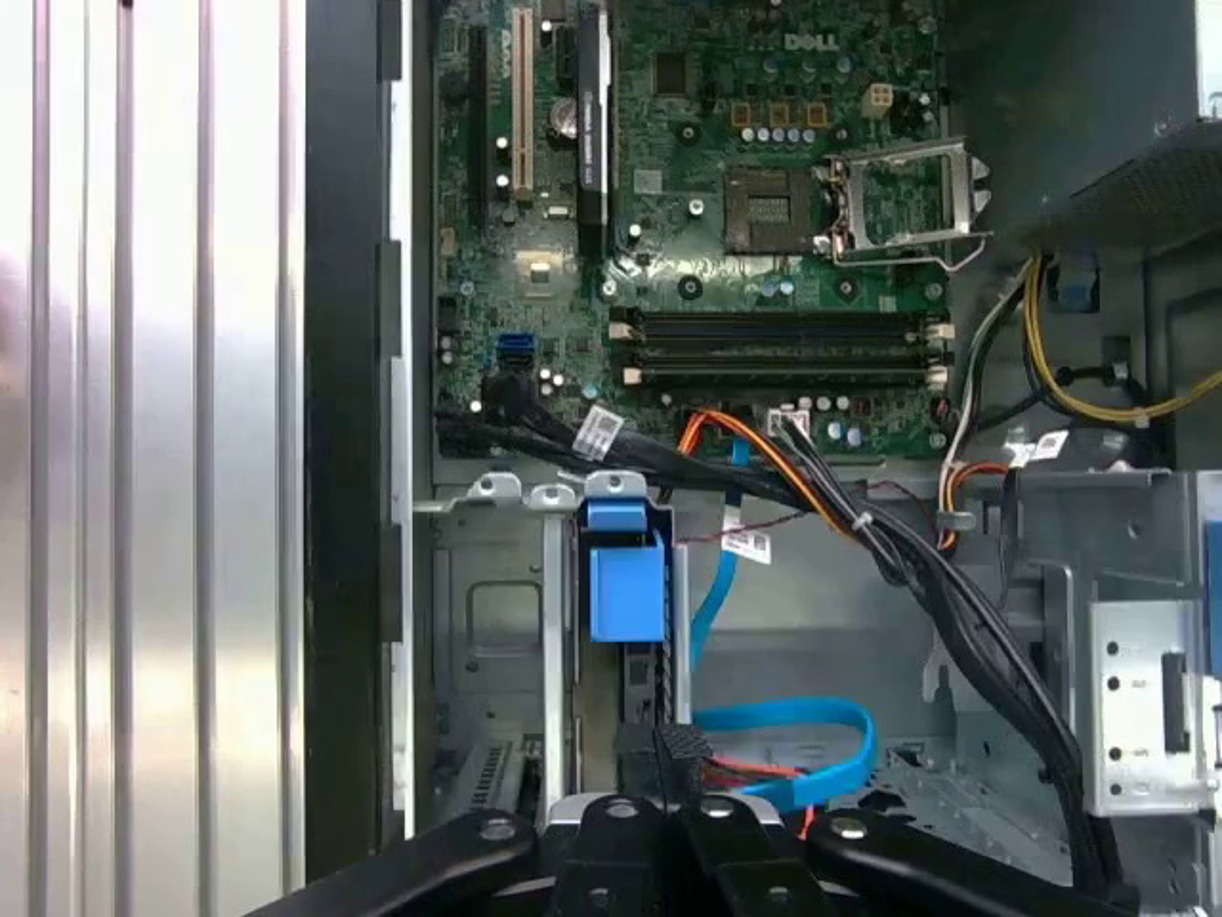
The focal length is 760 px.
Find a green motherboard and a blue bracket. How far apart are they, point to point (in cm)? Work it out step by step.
Green motherboard: pixel (680, 291), depth ≈ 35.8 cm
Blue bracket: pixel (625, 574), depth ≈ 21.4 cm
Gap across the image ≈ 11.8 cm
Depth gap = 35.8 − 21.4 = 14.4 cm
Total distance = √(gap across the image² + depth gap²) = √(11.8² + 14.4²) = 18.6 cm
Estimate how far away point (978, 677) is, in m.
0.253
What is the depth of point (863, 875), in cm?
11.1
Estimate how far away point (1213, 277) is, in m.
0.336
